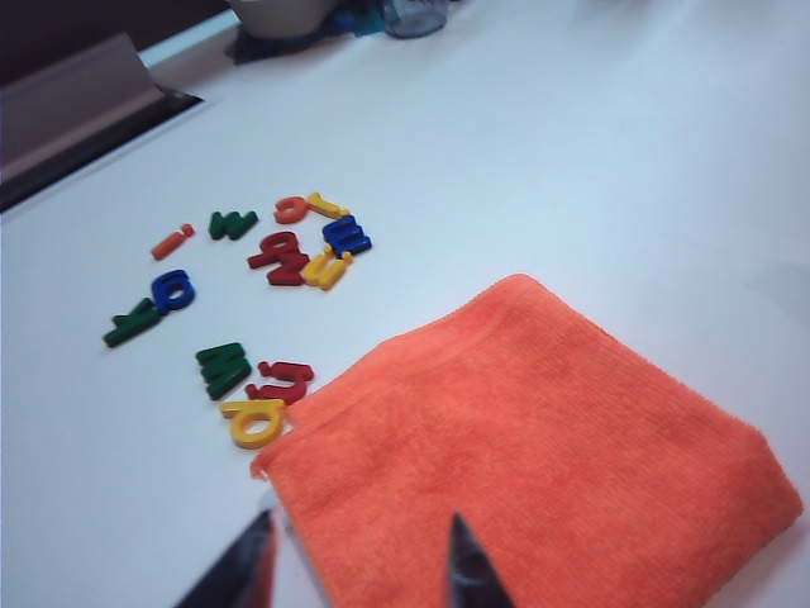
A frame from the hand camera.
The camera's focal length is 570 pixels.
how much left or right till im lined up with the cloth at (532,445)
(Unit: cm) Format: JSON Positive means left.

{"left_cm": -5.2}

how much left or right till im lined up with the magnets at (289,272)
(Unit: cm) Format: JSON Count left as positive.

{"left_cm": 6.7}

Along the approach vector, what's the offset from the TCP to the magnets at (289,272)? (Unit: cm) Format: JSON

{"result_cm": 23.6}

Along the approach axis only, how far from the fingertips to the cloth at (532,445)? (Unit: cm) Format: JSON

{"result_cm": 9.9}

